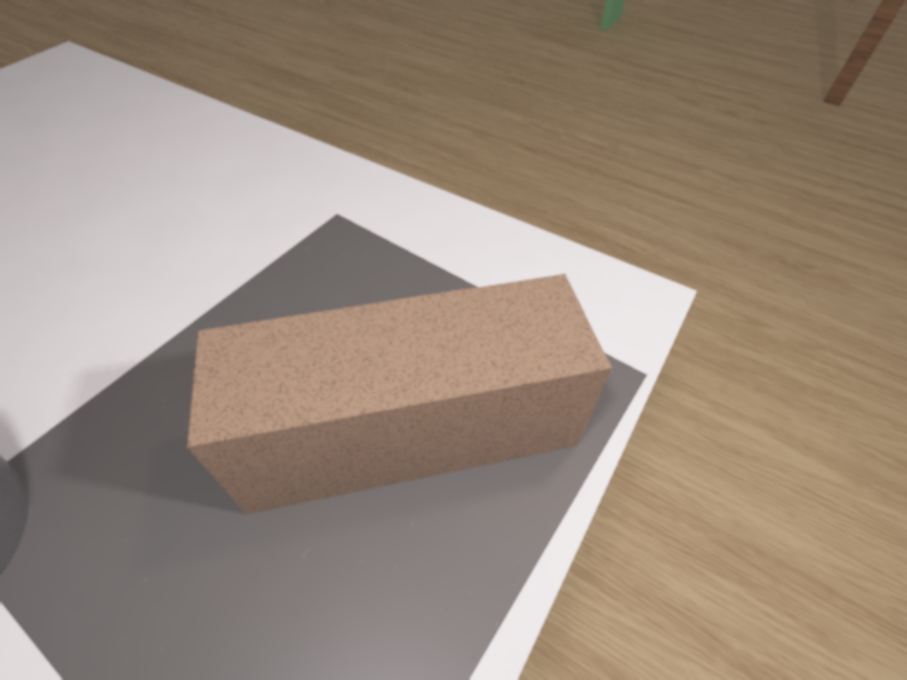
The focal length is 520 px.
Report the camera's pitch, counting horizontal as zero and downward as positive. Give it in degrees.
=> 53
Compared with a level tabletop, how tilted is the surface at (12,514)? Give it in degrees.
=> 80
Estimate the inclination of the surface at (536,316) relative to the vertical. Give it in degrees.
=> 90
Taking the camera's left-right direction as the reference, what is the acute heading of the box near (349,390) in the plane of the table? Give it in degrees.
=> 13
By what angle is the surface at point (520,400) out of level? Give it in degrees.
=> 90
